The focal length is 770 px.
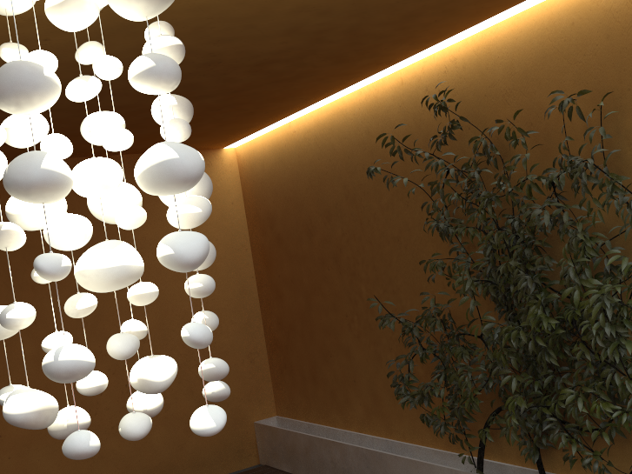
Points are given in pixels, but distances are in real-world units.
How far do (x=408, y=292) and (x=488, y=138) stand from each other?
58.4 inches

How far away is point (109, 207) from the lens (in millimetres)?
2121

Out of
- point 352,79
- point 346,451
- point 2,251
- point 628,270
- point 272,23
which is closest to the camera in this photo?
point 628,270

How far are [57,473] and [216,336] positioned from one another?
1.78 metres

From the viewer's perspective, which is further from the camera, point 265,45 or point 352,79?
point 352,79

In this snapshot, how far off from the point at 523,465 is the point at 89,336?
375 centimetres

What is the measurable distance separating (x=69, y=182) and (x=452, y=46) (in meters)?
3.56

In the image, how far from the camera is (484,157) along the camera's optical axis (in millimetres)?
4610

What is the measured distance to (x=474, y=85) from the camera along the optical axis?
462cm

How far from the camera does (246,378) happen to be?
722 centimetres

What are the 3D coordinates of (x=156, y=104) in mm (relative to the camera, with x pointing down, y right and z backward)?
(-351, -424, -2067)

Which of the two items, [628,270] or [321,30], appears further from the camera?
[321,30]

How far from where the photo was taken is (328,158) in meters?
6.05

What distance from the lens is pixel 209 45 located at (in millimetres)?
3978

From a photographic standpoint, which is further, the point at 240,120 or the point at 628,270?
the point at 240,120

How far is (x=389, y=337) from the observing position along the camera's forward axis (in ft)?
18.5

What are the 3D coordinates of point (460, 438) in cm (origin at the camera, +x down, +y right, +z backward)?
(134, 96, -509)

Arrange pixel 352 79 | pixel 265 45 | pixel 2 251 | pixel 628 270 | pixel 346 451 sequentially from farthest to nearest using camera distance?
pixel 2 251 → pixel 346 451 → pixel 352 79 → pixel 265 45 → pixel 628 270

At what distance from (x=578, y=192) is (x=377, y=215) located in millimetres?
1793

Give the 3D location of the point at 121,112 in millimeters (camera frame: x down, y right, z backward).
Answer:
(-830, -1301, -5185)

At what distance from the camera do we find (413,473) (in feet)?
16.9

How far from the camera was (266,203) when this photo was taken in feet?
23.0

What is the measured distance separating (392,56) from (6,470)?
436cm
